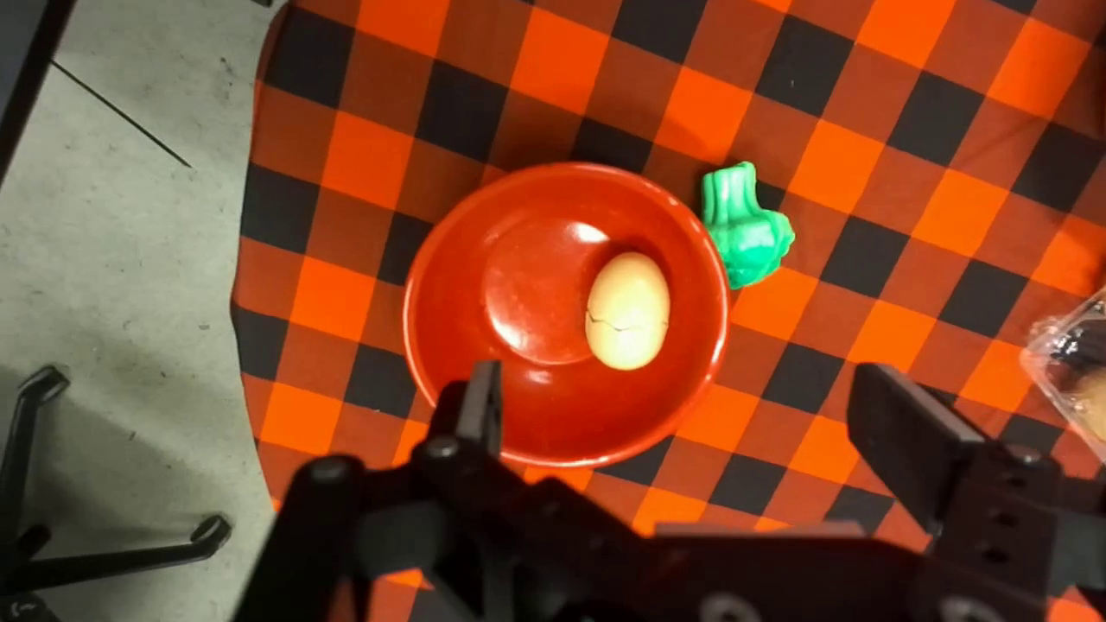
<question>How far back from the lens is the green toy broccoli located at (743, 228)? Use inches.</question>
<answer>12.3</answer>
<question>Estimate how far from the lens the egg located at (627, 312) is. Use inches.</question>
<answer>13.0</answer>
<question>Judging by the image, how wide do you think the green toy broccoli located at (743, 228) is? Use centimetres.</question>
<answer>3.3</answer>
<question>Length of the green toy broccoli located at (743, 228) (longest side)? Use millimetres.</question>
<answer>60</answer>
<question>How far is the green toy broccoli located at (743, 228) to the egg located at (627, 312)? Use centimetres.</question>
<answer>7.1</answer>
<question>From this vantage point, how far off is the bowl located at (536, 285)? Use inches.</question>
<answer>14.4</answer>
